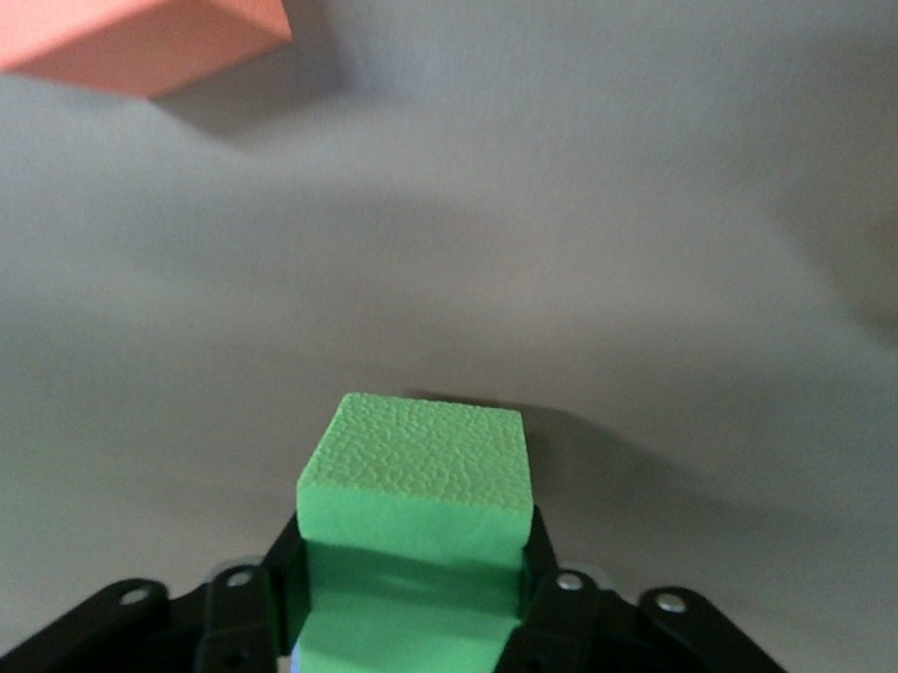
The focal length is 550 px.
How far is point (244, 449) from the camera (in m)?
0.23
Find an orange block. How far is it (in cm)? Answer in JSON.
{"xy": [132, 48], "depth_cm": 14.3}
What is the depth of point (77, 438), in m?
0.24
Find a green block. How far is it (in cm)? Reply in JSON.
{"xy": [416, 498], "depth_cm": 13.5}
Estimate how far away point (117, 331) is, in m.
0.22
